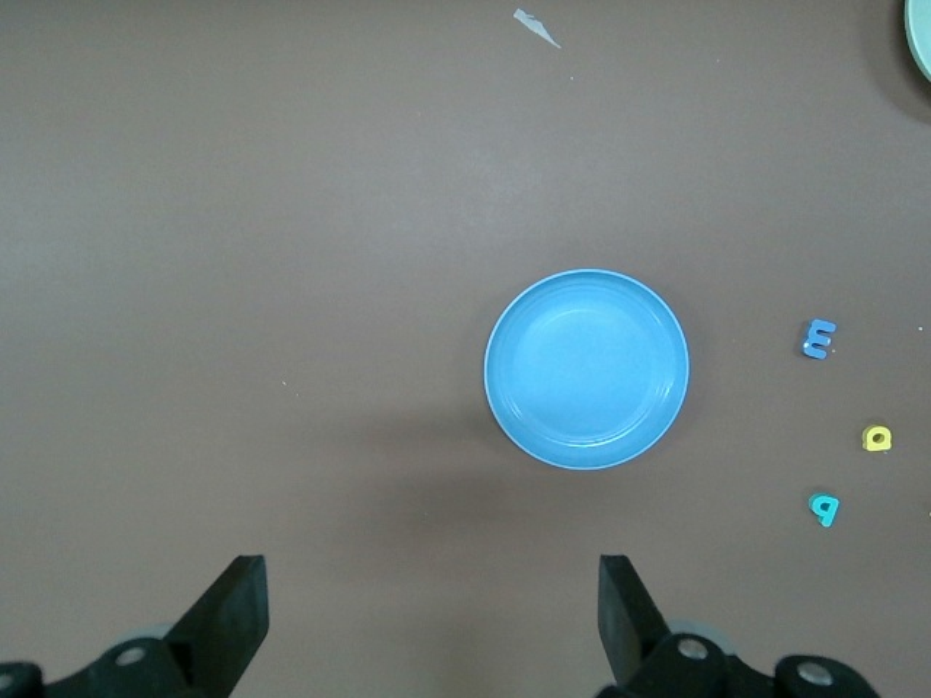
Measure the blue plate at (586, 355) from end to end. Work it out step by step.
Actual size ≈ 19.6 cm
Endpoints: (485, 369), (688, 369)
Size in the image = 688 - 485 = 203 px
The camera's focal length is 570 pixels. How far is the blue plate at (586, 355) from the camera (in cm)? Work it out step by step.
Distance from the camera = focal length * actual size / size in the image = 570 * 19.6 / 203 = 55.0 cm
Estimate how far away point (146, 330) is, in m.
0.586
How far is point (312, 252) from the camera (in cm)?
56.8
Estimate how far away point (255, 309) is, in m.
0.578
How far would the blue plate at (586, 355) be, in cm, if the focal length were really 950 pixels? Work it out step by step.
Distance from the camera = focal length * actual size / size in the image = 950 * 19.6 / 203 = 91.7 cm
